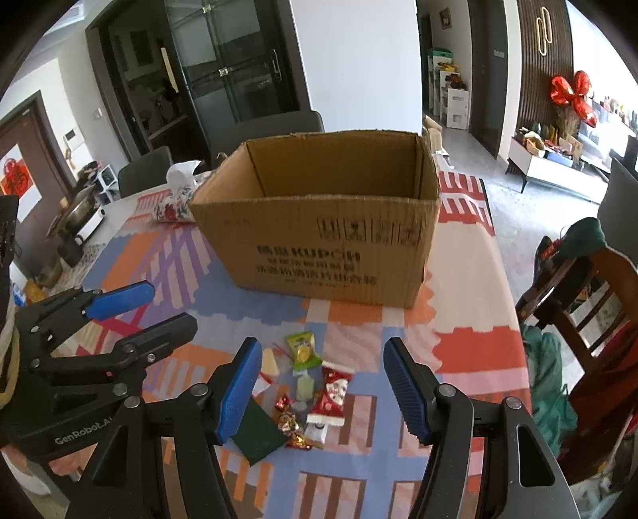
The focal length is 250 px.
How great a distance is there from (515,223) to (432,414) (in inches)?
74.81

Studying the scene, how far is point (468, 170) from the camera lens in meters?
1.831

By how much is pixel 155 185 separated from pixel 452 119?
11.352 ft

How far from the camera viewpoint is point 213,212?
21.1cm

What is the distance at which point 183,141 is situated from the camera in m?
1.994

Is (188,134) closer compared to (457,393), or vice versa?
(457,393)

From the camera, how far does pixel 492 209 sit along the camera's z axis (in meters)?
1.453

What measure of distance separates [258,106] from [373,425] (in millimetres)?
1619

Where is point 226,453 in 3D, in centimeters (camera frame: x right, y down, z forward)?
(-10.0, 18.5, 19.2)

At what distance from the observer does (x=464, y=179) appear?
16.86 inches

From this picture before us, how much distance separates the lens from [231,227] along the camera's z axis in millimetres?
223

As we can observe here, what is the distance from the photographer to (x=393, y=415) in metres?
0.201

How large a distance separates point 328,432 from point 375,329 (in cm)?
12.2

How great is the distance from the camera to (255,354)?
106 mm

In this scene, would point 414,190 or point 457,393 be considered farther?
point 414,190

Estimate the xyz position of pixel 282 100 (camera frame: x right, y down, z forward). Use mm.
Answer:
(-236, -1022, 1169)

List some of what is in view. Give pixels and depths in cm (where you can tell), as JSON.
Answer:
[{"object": "wooden chair", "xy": [590, 319]}, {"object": "floral tissue pouch", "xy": [178, 200], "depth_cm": 44.4}, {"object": "open cardboard box", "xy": [319, 240], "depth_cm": 21.0}, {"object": "dark green packet", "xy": [257, 435], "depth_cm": 19.6}, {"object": "green-yellow candy pack", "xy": [303, 349], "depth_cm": 24.8}, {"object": "red-white wrapper", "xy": [331, 395], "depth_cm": 20.2}]

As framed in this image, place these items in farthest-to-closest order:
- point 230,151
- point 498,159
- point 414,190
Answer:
point 498,159 → point 230,151 → point 414,190
